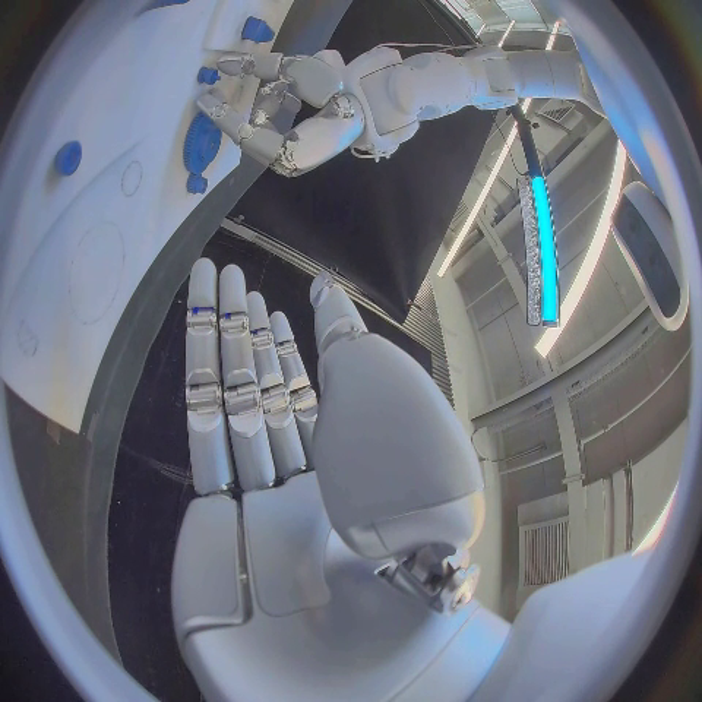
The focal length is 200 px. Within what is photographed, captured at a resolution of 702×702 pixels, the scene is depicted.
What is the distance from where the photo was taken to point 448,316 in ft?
6.978

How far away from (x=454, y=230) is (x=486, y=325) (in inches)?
53.09

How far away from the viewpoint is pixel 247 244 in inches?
30.95

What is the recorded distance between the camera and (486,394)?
2201mm

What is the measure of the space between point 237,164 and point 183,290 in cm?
52.6

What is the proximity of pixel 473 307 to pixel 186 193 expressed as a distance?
136.41 inches

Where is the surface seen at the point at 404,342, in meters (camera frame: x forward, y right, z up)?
(1.158, 0.370, 0.031)

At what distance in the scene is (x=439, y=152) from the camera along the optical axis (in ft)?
2.435

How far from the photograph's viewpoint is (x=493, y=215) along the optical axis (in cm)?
216.7

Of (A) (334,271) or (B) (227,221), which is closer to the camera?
(B) (227,221)

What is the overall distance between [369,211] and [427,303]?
1235 millimetres

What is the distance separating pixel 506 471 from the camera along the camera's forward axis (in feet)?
5.327

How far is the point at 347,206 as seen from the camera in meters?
0.890

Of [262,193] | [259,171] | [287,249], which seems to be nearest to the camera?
[259,171]

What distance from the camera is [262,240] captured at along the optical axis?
2.941 ft

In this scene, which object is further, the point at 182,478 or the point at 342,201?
the point at 342,201

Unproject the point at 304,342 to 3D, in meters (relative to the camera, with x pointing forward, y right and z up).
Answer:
(0.818, -0.161, 0.021)

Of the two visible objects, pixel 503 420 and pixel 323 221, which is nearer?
pixel 323 221

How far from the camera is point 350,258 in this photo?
1043mm

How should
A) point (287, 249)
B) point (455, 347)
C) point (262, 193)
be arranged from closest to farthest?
1. point (262, 193)
2. point (287, 249)
3. point (455, 347)

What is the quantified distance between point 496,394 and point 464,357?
85.4 centimetres

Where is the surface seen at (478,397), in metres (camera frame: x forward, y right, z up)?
(2.040, 1.653, -0.466)

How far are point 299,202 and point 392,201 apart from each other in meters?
0.474
